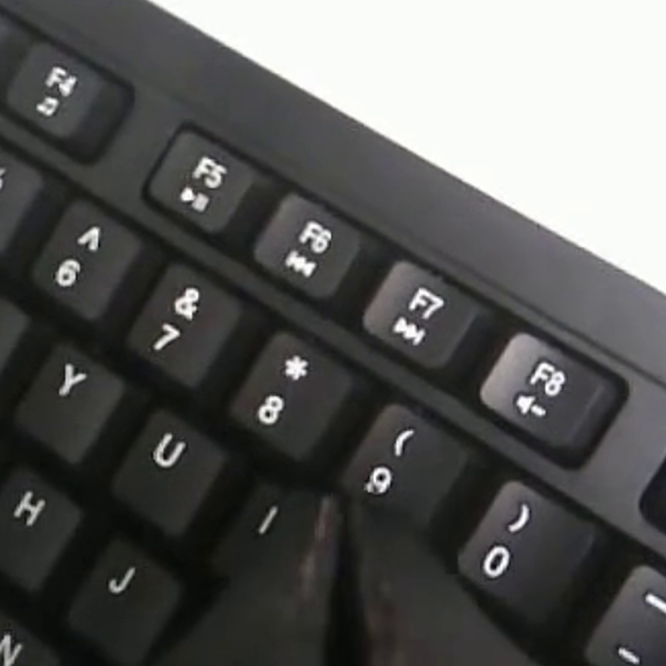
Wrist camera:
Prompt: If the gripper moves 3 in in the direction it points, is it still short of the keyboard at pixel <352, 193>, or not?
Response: no

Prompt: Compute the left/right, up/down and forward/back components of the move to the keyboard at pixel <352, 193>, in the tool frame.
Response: right by 0.1 in, up by 1.6 in, forward by 1.8 in

